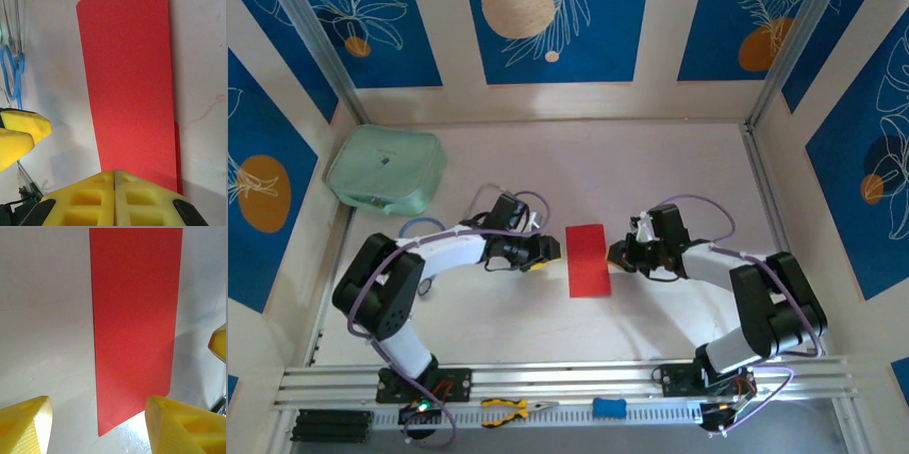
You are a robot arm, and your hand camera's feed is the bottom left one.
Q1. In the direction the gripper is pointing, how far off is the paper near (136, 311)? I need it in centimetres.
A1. I'd say 8.4 cm.

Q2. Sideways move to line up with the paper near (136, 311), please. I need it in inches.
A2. Maybe 1.2 in right.

